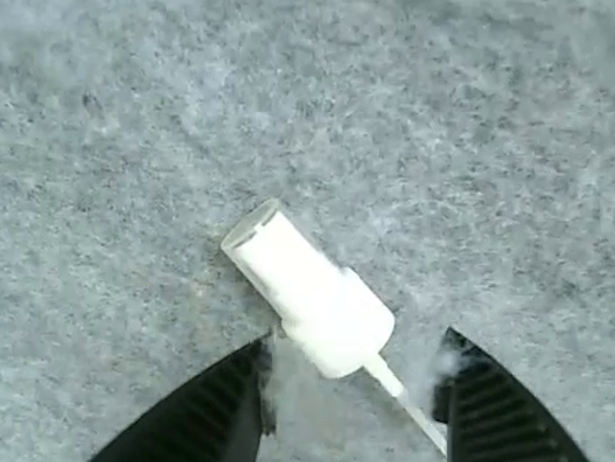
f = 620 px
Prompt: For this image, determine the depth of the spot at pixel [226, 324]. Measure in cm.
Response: 17.1 cm.

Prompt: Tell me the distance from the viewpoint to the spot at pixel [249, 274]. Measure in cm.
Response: 15.5 cm.

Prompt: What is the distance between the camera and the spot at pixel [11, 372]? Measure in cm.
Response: 18.9 cm.

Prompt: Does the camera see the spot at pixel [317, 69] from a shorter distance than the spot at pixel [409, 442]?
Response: Yes.

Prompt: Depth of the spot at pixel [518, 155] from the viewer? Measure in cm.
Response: 14.0 cm.

